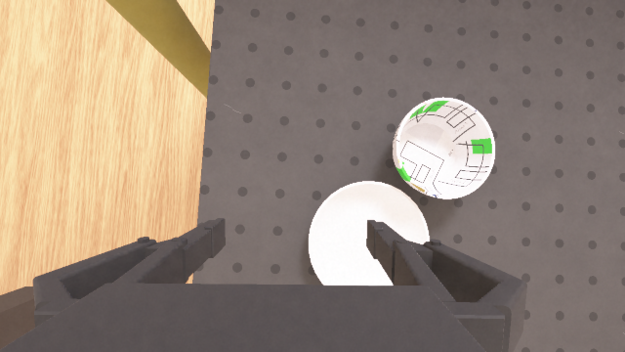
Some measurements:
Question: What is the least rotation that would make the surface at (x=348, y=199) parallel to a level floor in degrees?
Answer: 37

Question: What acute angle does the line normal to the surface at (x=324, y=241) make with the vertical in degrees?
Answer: 34

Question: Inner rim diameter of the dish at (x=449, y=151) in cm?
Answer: 10.8

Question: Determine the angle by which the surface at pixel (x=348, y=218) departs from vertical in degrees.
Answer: 88

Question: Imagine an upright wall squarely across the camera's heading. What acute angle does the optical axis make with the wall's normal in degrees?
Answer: 86

